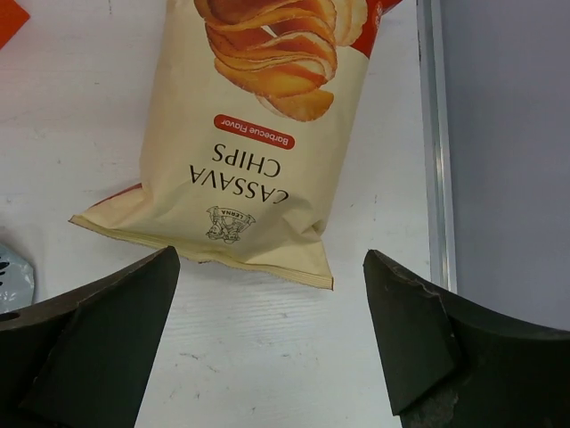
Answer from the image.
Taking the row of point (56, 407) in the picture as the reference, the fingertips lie above it.
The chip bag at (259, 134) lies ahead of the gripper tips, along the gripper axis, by 3.7 inches.
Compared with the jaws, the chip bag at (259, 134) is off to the left.
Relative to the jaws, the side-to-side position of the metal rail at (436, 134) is 6.0 inches to the right.
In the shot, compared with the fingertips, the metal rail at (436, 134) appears higher.
